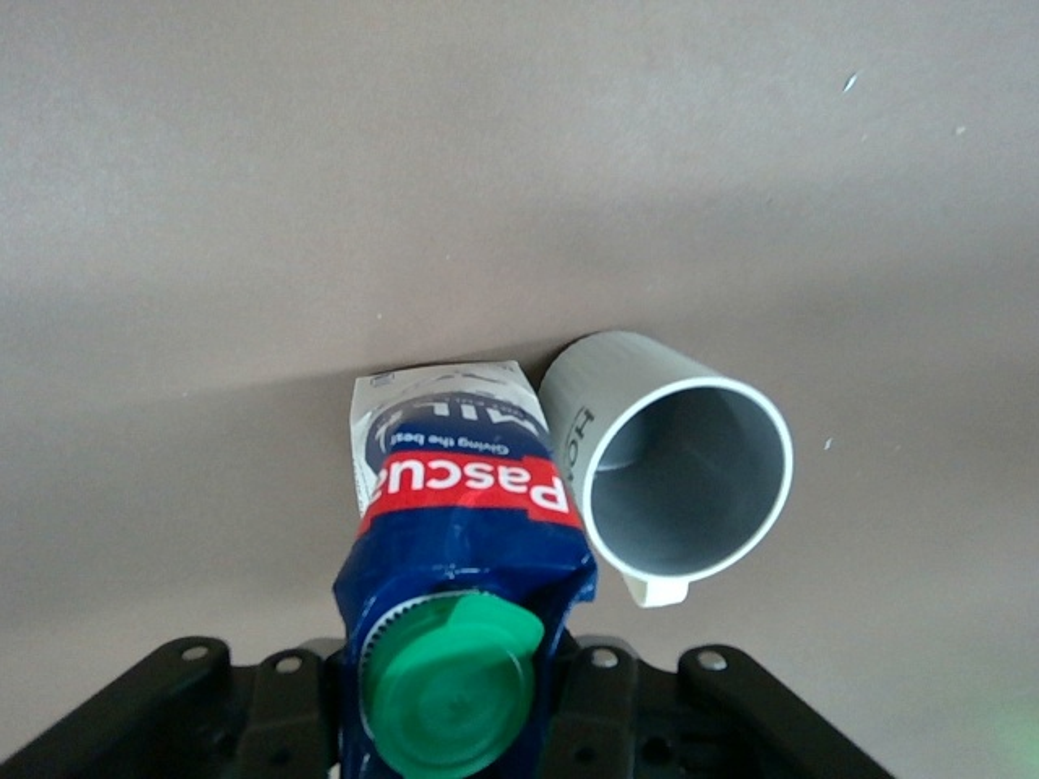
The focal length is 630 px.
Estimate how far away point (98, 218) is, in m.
0.253
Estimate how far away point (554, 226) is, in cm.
28.9
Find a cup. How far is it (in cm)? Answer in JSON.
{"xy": [672, 453], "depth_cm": 31.5}
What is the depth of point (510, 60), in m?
0.264
